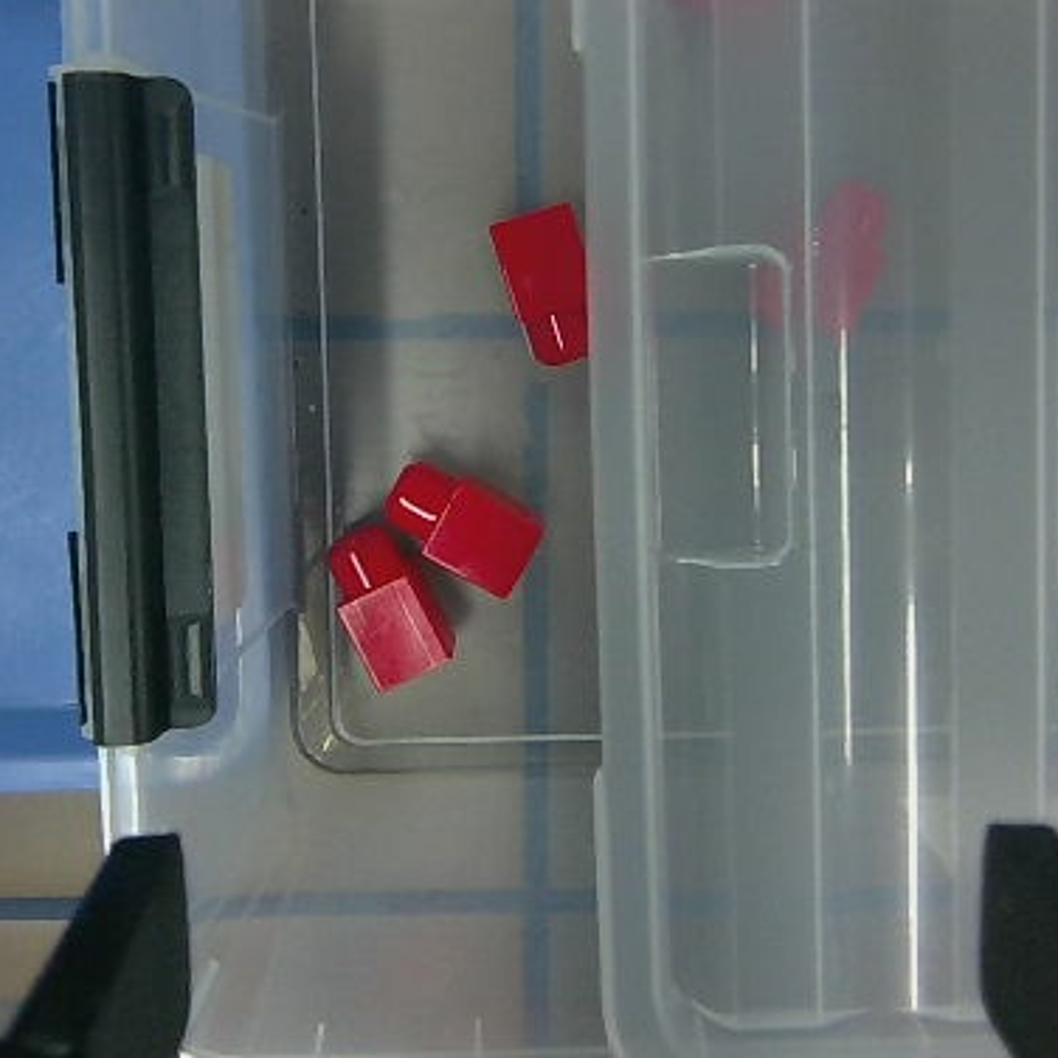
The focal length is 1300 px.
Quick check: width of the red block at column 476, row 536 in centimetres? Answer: around 3.3 cm
